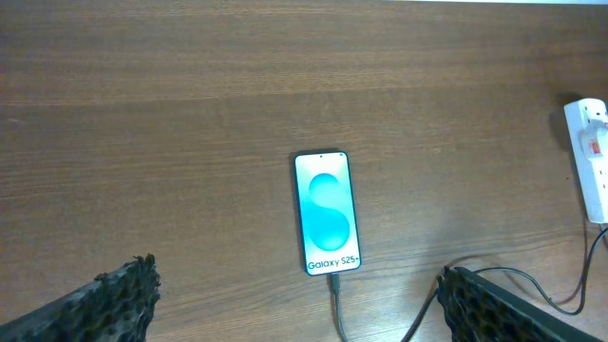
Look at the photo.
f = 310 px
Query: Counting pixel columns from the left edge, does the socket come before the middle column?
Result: no
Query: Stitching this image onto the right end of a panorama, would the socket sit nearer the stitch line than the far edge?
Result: no
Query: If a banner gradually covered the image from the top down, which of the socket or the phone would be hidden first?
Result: the socket
